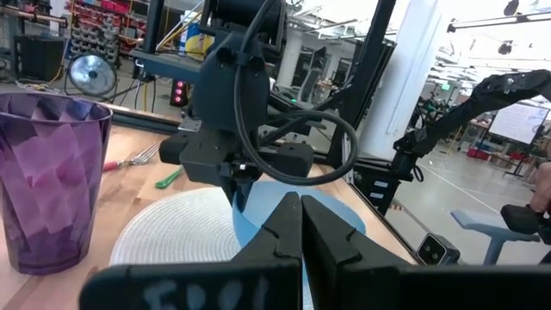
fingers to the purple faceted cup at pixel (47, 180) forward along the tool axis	0.09 m
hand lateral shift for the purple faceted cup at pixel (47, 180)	0.18 m left
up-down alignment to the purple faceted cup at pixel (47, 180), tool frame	0.03 m down
